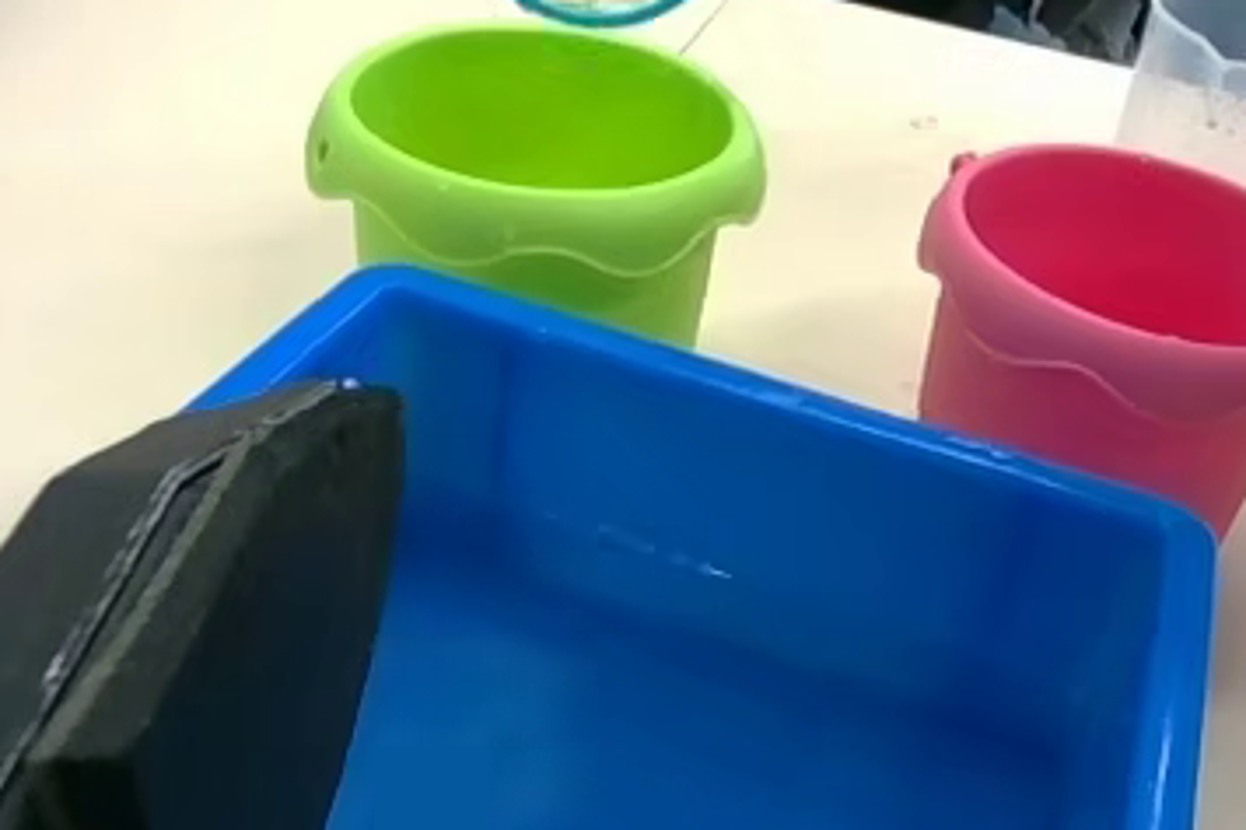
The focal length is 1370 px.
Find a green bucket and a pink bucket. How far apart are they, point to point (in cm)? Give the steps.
Green bucket: pixel (586, 222), depth ≈ 33.0 cm
Pink bucket: pixel (1146, 281), depth ≈ 38.9 cm
Offset in the image plane ≈ 14.9 cm
Depth offset = 38.9 - 33.0 = 5.9 cm
Total distance = √(offset in the image plane² + depth offset²) = √(14.9² + 5.9²) = 16.0 cm
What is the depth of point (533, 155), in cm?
40.0
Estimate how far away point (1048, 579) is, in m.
0.275
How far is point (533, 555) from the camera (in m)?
0.312
